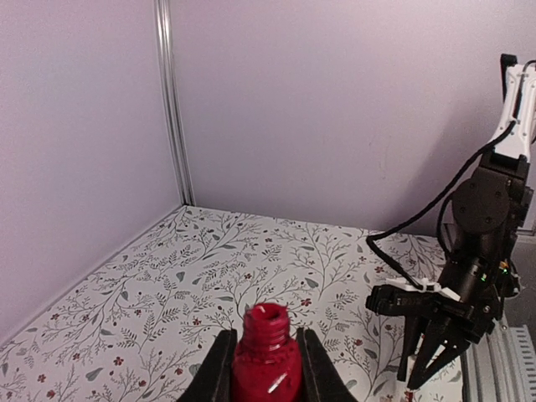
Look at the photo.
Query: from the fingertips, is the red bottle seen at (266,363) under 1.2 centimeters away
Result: No
